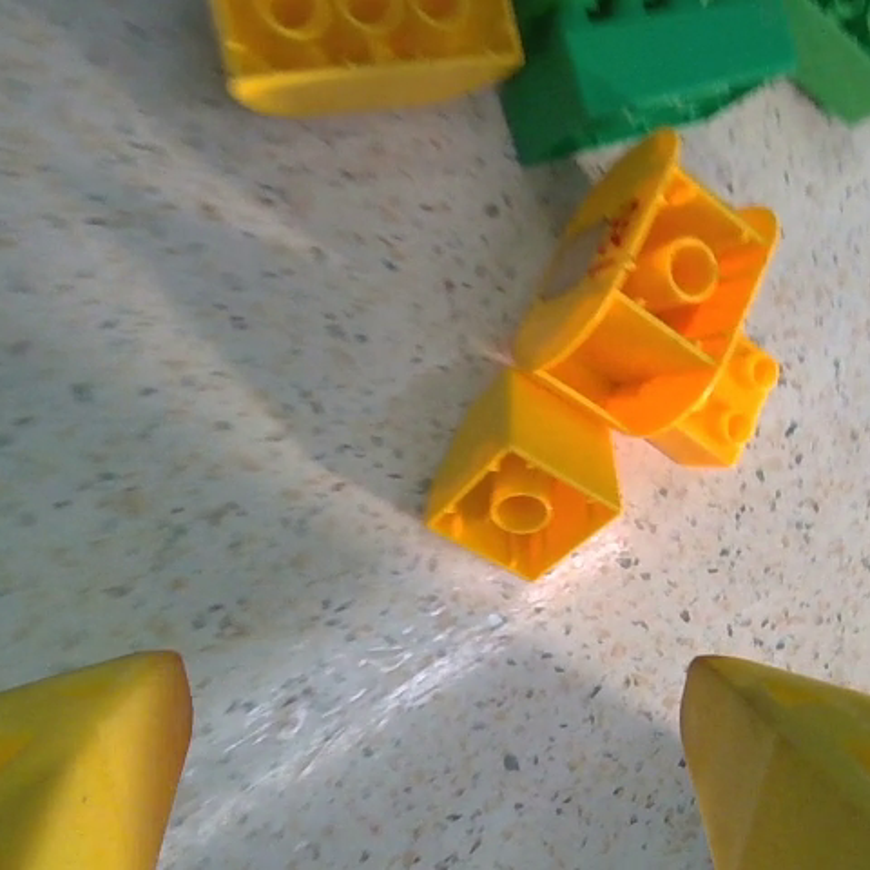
Prompt: How far to go forward till I'm level with the small yellow brick seen at (x=524, y=481)? A rough figure will do. Reply in plain English.
Response: Measured along the approach axis, the fingertips are short of the small yellow brick seen at (x=524, y=481) by 6 centimetres.

Prompt: how far sideways is the small yellow brick seen at (x=524, y=481) from the tool tip
A rough figure will do. Reply in plain English.
Response: To line the gripper up with the small yellow brick seen at (x=524, y=481), it needs to move 2 centimetres right.

